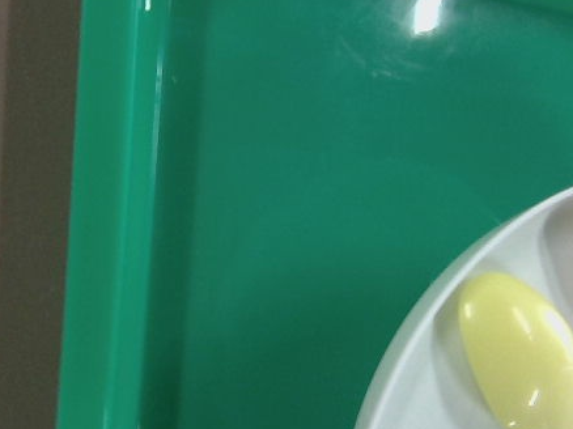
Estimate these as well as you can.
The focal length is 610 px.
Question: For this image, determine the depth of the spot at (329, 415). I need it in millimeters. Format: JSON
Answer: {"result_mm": 222}

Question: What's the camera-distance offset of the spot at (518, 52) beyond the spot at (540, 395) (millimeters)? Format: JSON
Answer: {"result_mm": 51}

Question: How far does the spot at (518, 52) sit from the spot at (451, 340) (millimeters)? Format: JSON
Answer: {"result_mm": 118}

